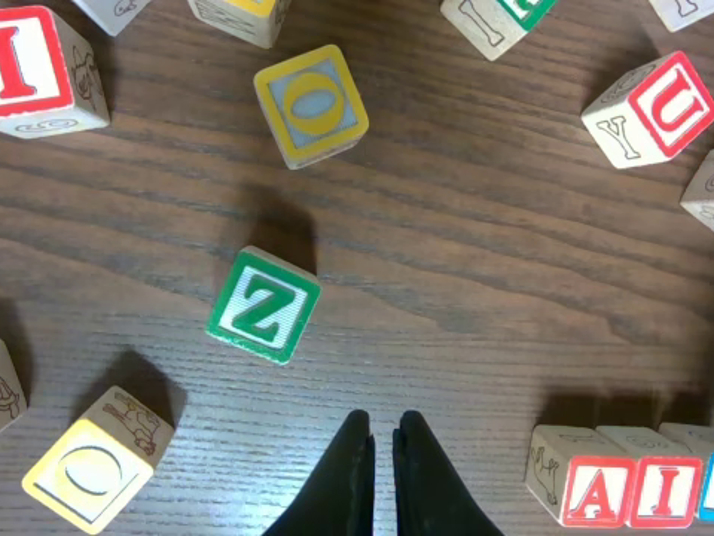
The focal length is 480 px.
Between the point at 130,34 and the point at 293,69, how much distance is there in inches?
2.64

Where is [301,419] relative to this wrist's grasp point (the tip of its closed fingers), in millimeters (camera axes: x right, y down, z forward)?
(-26, 27, 102)

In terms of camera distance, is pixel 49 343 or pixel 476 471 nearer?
pixel 49 343

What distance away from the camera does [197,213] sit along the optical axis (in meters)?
0.184

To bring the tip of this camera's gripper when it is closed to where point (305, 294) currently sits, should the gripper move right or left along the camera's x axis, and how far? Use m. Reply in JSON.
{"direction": "left", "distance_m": 0.020}

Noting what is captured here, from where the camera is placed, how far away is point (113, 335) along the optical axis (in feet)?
0.603

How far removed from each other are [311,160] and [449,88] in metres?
0.066

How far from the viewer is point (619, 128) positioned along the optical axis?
0.603 ft

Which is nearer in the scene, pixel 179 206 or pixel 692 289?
pixel 179 206

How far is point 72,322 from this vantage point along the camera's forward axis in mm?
181

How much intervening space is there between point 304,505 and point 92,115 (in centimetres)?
15.0

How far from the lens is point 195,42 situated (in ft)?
0.583

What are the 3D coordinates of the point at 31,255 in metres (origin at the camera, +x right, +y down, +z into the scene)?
(-0.116, -0.005, 0.177)

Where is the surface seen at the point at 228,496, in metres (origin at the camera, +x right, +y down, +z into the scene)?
(-0.051, 0.092, 0.196)

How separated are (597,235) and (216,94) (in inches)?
6.57

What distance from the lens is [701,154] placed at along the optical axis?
21.0 cm

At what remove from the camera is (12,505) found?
0.185 meters

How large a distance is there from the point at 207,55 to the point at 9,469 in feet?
0.555

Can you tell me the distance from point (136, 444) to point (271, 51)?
0.482ft

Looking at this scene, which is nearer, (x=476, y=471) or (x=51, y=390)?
(x=51, y=390)

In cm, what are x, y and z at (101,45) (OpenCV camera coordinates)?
(-9.0, -7.9, 17.4)

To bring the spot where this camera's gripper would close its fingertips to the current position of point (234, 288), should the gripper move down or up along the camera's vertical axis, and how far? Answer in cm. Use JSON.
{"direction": "up", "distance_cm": 2.7}

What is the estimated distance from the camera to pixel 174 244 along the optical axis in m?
0.184

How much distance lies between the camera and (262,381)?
193 mm

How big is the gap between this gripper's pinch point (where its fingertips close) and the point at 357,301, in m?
0.102
